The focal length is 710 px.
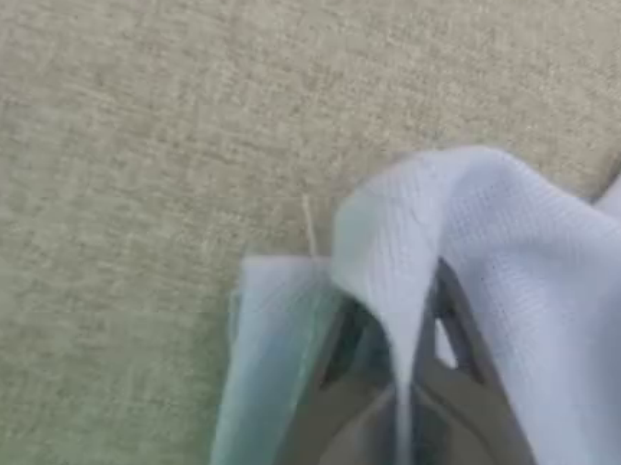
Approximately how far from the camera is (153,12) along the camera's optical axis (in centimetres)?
11.8

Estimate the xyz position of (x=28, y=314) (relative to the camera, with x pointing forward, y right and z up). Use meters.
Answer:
(0.102, -0.039, -0.011)

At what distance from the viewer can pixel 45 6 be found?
113mm

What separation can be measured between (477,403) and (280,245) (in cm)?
4.6

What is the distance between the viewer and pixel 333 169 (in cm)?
12.0

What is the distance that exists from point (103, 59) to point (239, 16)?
24 millimetres

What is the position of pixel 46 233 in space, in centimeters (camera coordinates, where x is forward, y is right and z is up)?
(10.5, -3.7, 0.0)

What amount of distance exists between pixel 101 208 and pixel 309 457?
54mm

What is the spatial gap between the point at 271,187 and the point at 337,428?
5.0 cm

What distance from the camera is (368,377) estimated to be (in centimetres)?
8.3

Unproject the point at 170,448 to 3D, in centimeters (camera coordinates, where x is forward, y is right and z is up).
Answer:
(10.3, -2.0, -3.1)

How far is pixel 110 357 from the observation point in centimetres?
10.3

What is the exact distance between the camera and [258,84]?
12.0 centimetres

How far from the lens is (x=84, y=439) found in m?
0.100

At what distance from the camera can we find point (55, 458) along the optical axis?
98 millimetres

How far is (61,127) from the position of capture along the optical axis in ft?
0.357

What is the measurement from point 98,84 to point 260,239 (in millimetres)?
34

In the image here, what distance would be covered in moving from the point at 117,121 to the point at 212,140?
0.014 metres
